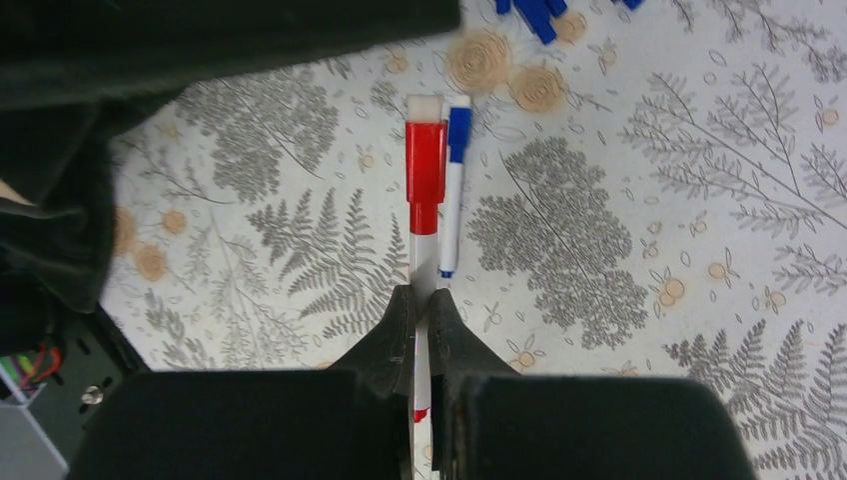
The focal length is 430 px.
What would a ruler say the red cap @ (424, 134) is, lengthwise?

33 mm

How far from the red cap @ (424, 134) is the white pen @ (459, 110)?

146 mm

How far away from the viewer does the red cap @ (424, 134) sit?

123 mm

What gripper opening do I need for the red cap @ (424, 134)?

11 mm

